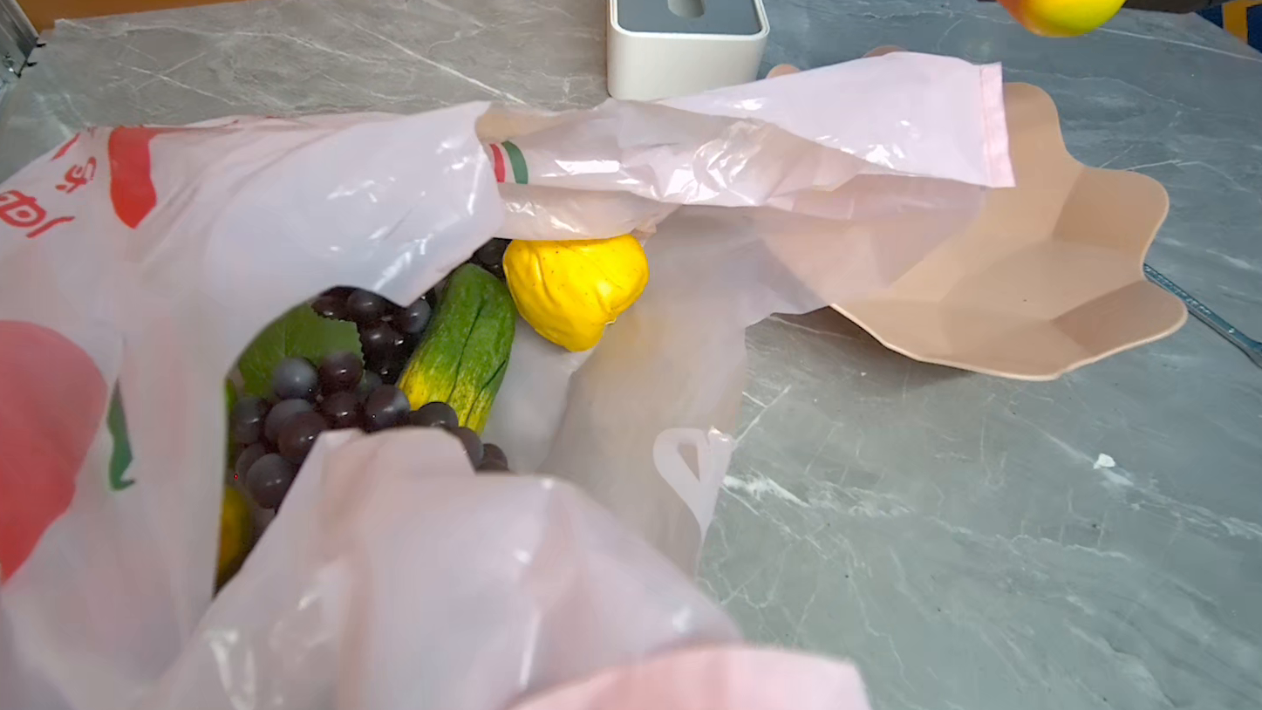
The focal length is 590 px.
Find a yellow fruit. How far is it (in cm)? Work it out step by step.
Position in the image: (573, 283)
Edges: (512, 297), (643, 291)
Size in pixels = √((643 - 512)² + (297 - 291)²) = 131 px
Actual size ≈ 6.6 cm
Depth = focal length · actual size / size in pixels = 590 · 6.6 / 131 = 29.7 cm
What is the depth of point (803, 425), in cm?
32.4
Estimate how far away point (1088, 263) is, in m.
0.36
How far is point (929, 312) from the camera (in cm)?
36.3
